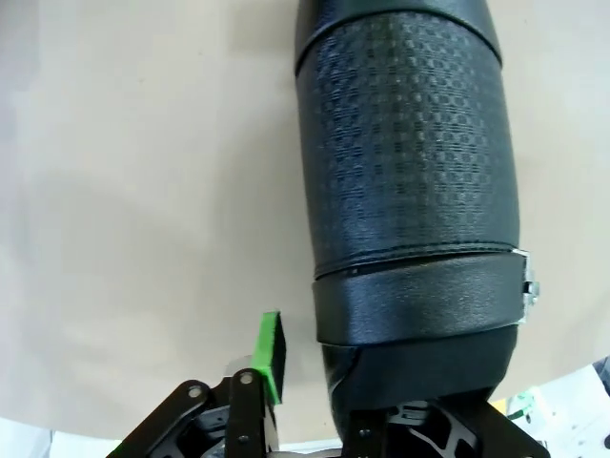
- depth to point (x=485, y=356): 8 cm.
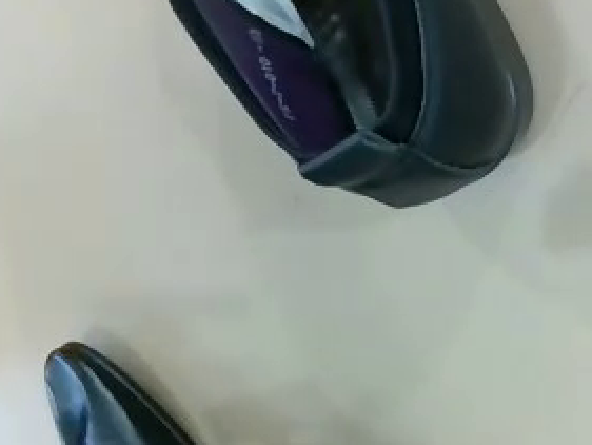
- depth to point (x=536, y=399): 29 cm.
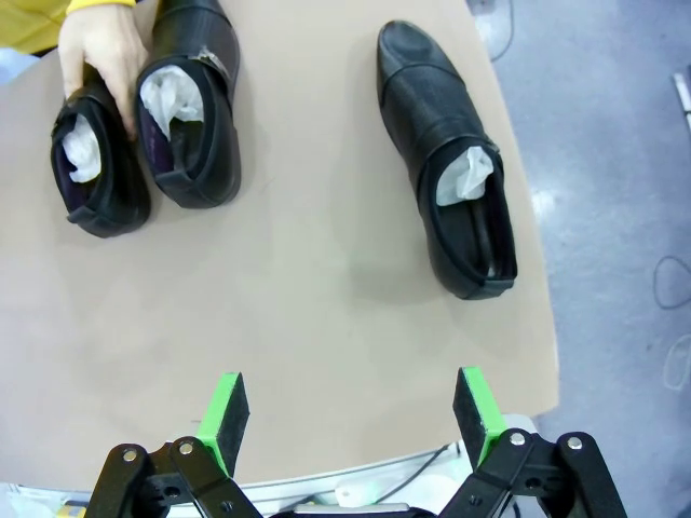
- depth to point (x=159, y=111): 30 cm.
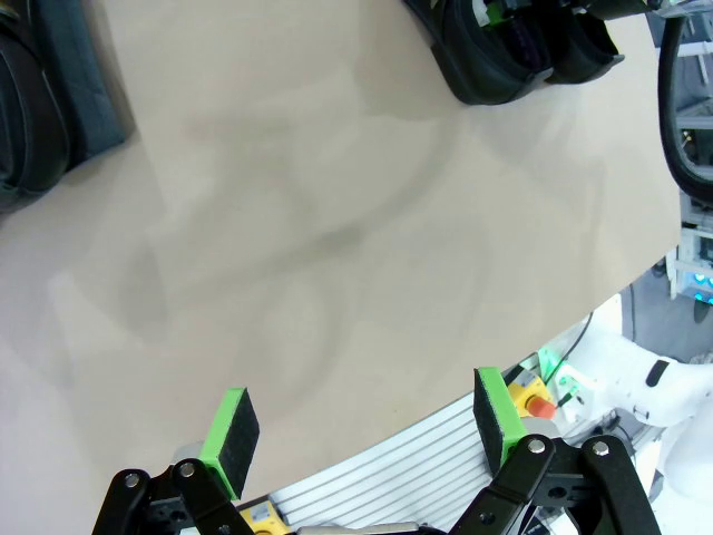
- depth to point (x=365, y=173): 36 cm.
